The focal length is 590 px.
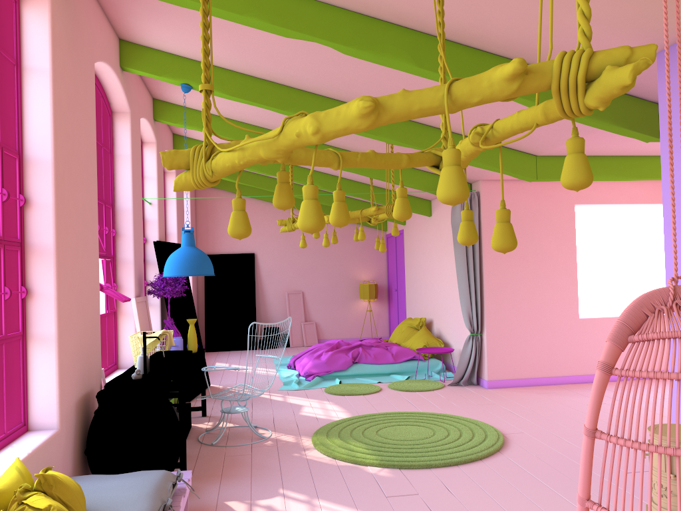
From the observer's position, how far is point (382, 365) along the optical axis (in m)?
9.52

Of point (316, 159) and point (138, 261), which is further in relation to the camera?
point (138, 261)

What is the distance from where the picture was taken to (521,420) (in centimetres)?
648

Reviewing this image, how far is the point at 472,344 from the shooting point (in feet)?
27.9

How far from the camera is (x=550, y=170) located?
21.8 ft

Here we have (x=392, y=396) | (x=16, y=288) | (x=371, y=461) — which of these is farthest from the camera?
(x=392, y=396)

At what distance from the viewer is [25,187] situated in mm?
3897

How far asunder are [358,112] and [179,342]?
210 inches

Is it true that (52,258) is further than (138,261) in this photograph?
No

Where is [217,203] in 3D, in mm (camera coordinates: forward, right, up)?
(13693, -2864, 1355)

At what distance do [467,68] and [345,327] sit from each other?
33.3ft

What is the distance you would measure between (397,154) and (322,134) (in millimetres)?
1058

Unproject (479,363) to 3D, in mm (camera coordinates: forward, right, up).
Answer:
(8543, 2009, -1467)

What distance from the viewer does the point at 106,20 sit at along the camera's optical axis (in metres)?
5.49

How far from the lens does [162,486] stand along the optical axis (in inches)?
134

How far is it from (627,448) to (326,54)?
14.0 feet

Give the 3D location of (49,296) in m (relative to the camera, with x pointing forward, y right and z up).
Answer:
(3.90, -1.93, -0.23)

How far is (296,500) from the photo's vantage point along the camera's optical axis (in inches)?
173

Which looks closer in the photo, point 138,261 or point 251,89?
point 251,89

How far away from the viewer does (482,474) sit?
4838 millimetres

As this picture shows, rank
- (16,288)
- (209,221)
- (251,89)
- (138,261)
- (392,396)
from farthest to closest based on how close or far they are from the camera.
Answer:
(209,221) → (392,396) → (138,261) → (251,89) → (16,288)

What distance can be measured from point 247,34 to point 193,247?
7.12 ft

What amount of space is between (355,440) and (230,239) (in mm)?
8697
